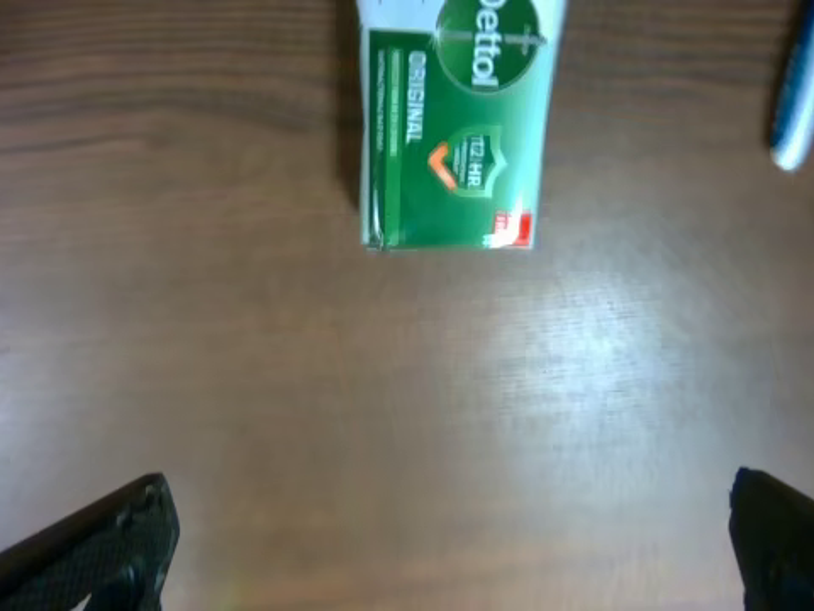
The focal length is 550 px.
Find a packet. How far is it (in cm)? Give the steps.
Position in the image: (457, 53)
Edges: (365, 124), (545, 124)
Apparent size = 545 − 365 = 180 px
True size ≈ 5.1 cm
Depth = focal length × true size / apparent size = 550 × 5.1 / 180 = 15.6 cm
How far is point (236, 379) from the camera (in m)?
0.226
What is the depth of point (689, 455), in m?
0.264
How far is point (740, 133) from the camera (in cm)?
19.1
